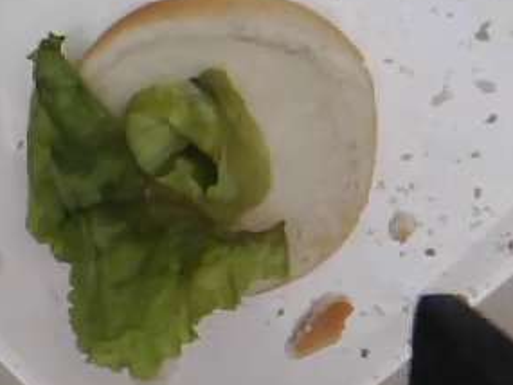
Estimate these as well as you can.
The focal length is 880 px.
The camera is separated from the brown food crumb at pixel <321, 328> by 26.5 cm.
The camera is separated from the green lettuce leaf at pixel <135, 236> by 23.2 cm.
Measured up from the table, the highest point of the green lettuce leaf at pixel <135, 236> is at 2.9 cm.
